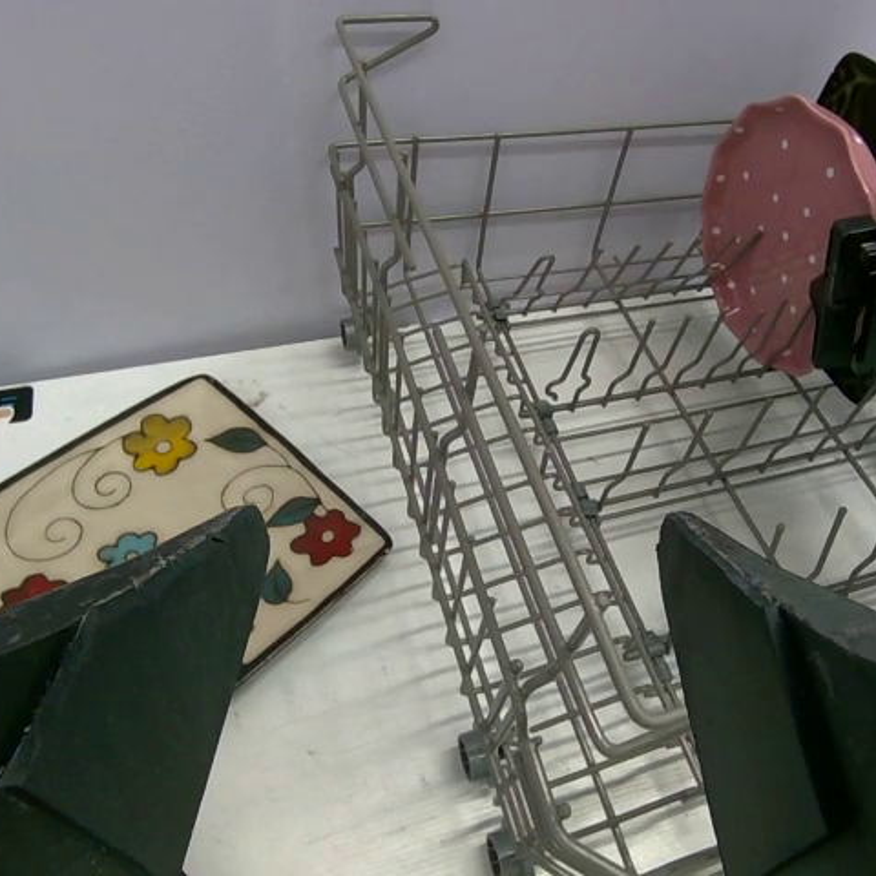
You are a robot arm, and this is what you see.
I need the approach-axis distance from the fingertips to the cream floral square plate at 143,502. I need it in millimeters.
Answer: 187 millimeters
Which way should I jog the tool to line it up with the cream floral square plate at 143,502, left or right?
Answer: left
